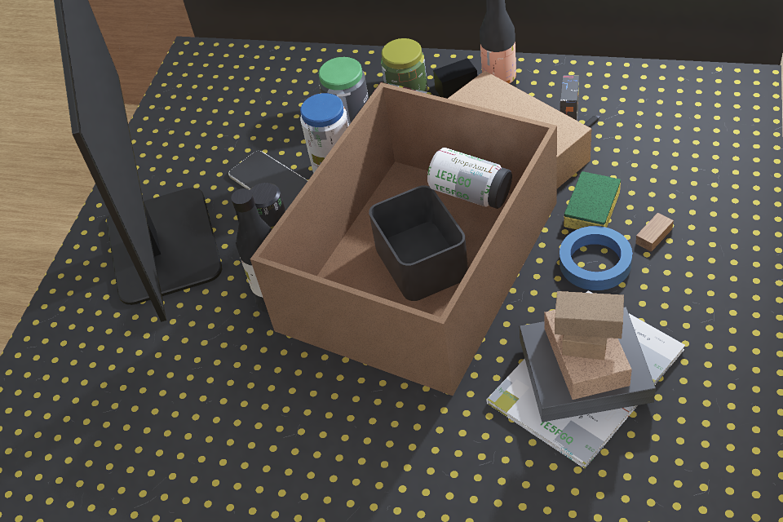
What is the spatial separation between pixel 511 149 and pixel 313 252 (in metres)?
0.350

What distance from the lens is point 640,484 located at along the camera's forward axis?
4.402ft

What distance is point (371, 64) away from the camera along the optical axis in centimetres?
196.3

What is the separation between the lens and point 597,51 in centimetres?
200.2

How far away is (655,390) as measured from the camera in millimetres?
1381

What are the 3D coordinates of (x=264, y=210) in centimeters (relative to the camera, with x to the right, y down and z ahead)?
(-19.3, -7.8, 157.0)

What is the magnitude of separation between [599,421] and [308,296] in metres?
0.433

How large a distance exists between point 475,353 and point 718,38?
84.3 cm

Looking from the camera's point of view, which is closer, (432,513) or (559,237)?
(432,513)

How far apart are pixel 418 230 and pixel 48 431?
0.640 metres

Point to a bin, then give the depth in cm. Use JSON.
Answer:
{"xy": [418, 239], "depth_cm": 165.3}

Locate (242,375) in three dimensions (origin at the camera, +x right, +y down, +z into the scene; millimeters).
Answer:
(-220, 170, 1528)

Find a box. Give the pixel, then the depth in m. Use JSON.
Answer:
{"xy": [589, 315], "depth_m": 1.330}

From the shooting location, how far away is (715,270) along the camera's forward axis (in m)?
1.553

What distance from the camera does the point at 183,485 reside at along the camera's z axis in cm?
141.9

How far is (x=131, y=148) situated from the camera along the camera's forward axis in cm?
164.0

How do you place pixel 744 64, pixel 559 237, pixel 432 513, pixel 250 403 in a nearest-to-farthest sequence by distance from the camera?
pixel 432 513, pixel 250 403, pixel 559 237, pixel 744 64

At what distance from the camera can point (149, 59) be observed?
288.3cm

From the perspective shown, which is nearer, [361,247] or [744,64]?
[361,247]
